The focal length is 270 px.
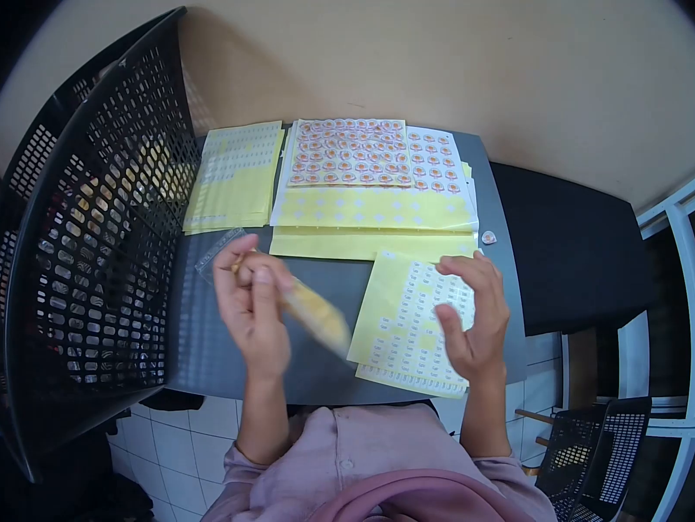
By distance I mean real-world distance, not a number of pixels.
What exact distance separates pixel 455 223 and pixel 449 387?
0.828ft

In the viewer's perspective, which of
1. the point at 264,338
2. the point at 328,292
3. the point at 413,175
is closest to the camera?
the point at 264,338

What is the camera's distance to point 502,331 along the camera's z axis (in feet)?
0.620

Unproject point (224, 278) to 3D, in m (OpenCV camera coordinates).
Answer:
(-0.090, 0.012, 0.181)

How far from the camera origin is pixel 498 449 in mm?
233

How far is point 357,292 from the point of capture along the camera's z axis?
1.216 ft

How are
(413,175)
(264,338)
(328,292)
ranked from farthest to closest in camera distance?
1. (413,175)
2. (328,292)
3. (264,338)

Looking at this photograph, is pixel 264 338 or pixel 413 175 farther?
pixel 413 175

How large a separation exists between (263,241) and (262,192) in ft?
0.295

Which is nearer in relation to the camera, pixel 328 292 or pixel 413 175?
pixel 328 292

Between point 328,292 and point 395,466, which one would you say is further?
point 328,292

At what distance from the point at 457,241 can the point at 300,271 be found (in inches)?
9.80

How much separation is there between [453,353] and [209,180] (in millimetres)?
483

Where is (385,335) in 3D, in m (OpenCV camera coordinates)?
(0.052, 0.103, 0.361)

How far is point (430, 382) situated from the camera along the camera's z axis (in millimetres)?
340

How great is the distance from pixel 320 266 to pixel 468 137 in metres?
0.421

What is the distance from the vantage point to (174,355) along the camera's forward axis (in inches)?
13.49

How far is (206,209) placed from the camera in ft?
1.375

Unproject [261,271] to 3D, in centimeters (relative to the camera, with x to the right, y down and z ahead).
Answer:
(-6.2, 0.7, 18.5)

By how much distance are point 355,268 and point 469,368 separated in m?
0.218

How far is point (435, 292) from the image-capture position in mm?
381

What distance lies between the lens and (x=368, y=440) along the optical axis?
237 millimetres

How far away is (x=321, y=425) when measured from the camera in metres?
0.257
